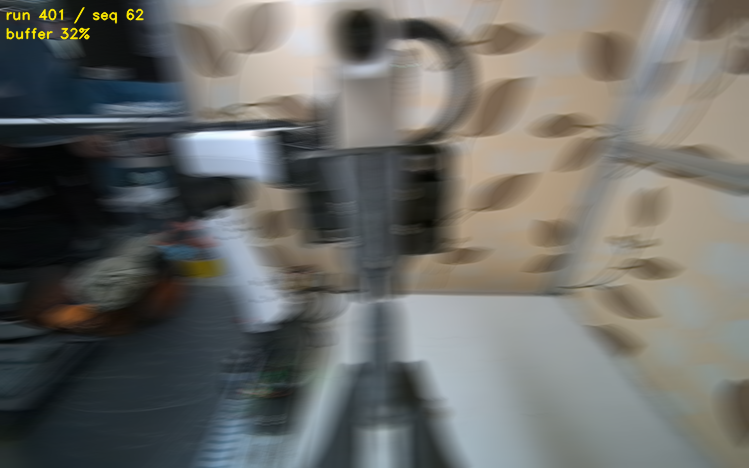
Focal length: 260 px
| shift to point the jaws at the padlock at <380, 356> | left by 0.000 m, up by 0.020 m |
